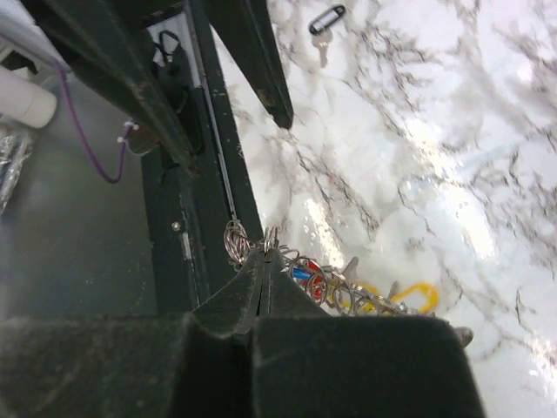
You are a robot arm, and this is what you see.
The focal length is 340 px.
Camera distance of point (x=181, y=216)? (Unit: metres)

around 0.436 metres

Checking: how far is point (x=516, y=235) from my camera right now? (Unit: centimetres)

around 26.8 centimetres

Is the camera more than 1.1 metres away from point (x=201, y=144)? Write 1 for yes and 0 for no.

0

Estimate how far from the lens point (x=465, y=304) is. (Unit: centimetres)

around 27.2 centimetres

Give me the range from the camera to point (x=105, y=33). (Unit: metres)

around 0.104 metres

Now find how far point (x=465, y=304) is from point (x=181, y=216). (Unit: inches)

around 12.9 inches

